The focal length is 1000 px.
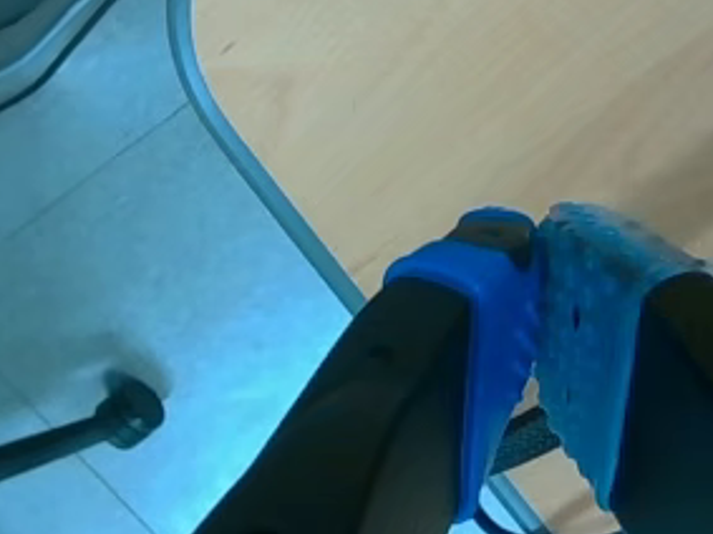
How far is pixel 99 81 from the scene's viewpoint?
102.6cm

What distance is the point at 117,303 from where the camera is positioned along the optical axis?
1.128 m

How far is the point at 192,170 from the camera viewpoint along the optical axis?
3.469 ft

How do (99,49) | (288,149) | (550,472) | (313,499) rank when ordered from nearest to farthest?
(313,499) → (288,149) → (550,472) → (99,49)

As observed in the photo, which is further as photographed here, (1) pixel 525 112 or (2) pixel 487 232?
(1) pixel 525 112

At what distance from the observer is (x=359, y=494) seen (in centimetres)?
7.4

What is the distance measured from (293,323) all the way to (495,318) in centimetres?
101.5

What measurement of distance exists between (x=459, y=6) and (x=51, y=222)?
0.899 m

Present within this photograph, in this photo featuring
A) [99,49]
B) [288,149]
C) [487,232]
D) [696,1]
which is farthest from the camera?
[99,49]

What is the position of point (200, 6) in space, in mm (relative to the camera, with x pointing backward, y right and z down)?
(-274, -43, -72)

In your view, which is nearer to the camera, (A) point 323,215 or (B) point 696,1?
(B) point 696,1

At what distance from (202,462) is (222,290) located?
0.228m

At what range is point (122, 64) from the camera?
1.017 meters

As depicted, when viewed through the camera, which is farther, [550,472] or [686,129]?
[550,472]

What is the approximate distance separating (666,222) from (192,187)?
32.51 inches

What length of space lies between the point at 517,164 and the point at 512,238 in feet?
0.548

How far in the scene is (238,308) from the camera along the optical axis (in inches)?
44.11

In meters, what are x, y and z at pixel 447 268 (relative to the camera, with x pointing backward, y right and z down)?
(-0.108, 0.010, 0.000)

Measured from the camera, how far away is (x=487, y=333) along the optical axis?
110mm

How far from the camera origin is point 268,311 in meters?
1.118

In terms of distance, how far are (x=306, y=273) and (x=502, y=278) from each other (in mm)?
987

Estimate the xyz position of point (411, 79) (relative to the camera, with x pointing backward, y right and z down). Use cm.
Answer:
(-27.7, 1.6, -5.3)

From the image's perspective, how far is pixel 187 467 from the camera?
1.212 m
